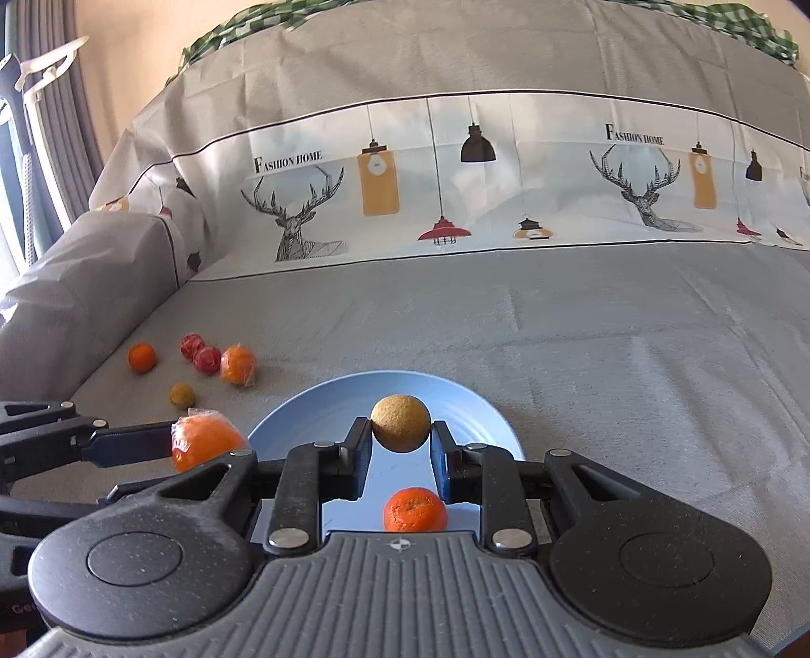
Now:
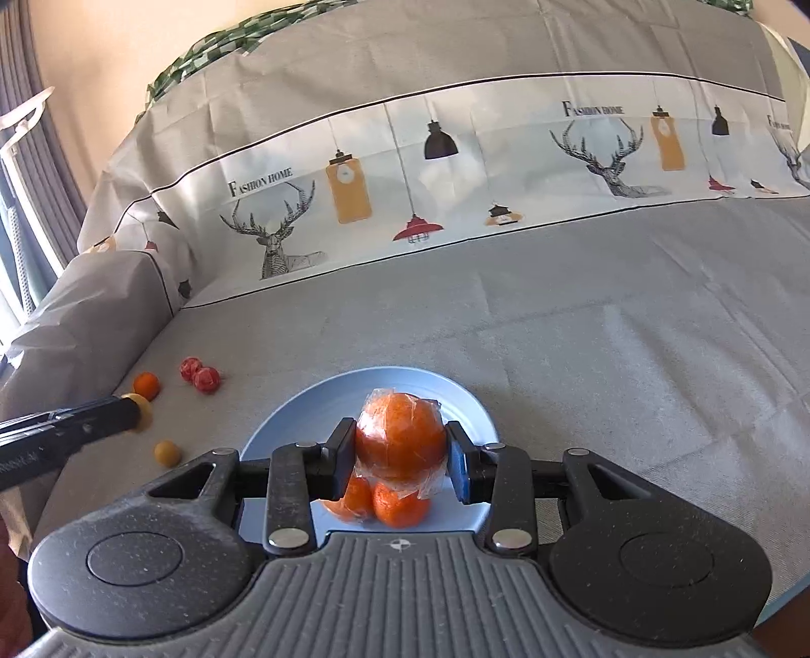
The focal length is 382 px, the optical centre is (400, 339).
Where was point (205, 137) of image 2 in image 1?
[237, 108]
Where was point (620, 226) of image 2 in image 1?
[650, 257]
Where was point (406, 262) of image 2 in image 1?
[430, 264]
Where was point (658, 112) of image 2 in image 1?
[697, 148]
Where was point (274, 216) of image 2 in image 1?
[297, 198]
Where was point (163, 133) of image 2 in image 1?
[193, 99]
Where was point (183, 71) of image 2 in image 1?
[222, 38]
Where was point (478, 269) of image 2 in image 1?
[506, 281]
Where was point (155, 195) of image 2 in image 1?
[176, 161]
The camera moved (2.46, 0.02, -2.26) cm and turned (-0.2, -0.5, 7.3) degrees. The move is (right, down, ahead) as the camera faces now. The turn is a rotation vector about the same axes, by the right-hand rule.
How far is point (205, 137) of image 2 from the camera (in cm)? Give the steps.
In image 1: (237, 108)
Lens distortion: too large to triangulate
Depth: about 57.8 cm
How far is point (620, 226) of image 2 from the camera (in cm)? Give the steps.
In image 1: (650, 257)
Lens distortion: too large to triangulate
Depth: about 47.1 cm
